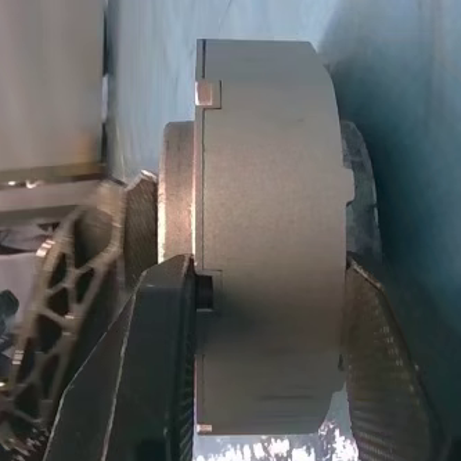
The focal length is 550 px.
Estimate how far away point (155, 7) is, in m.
0.376
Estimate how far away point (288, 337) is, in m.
0.092
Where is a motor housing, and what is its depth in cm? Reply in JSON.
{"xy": [266, 241], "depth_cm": 8.8}
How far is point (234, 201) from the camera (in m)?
0.089
